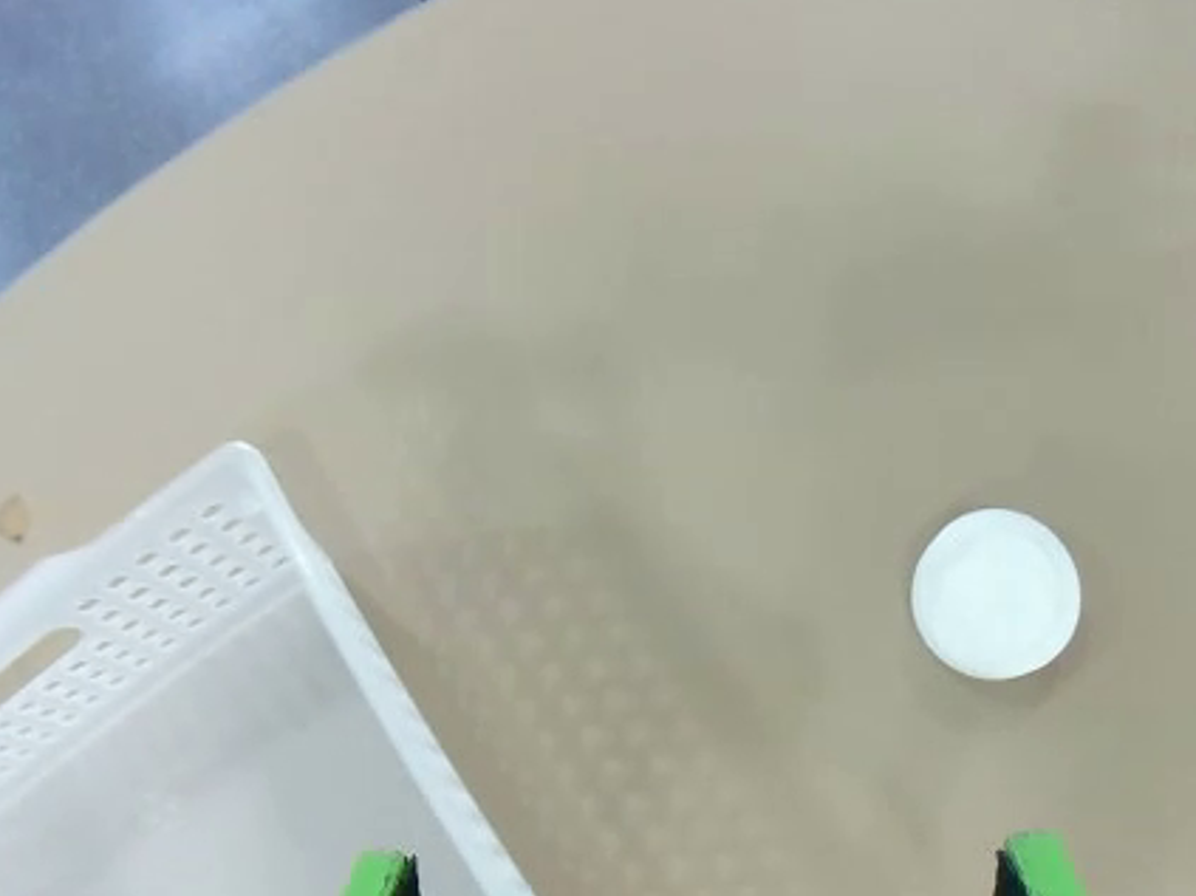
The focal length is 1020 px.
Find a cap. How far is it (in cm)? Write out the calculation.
Position in the image: (996, 592)
Edge pixels: (995, 510), (995, 679)
Span in pixels = 679 - 510 = 169 px
True span ~ 5.4 cm
Distance = focal length * true span / span in pixels = 1020 * 5.4 / 169 = 32.6 cm
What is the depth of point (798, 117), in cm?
36.1
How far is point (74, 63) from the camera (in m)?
1.29
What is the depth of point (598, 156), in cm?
35.5
